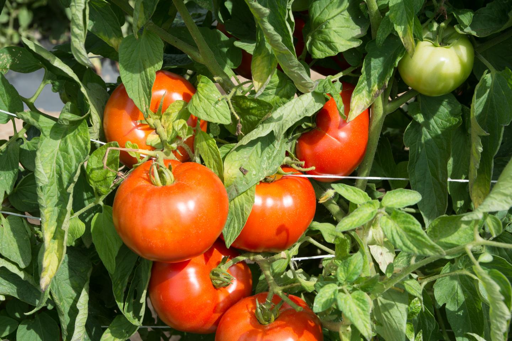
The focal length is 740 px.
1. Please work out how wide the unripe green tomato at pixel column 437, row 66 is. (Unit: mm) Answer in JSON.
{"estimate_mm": 58}
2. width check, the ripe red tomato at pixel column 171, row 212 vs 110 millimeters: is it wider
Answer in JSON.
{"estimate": false}
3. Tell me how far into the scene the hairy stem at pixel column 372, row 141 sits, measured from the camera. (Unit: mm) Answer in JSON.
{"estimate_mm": 610}
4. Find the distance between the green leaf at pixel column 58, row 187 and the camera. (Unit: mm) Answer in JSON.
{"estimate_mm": 557}
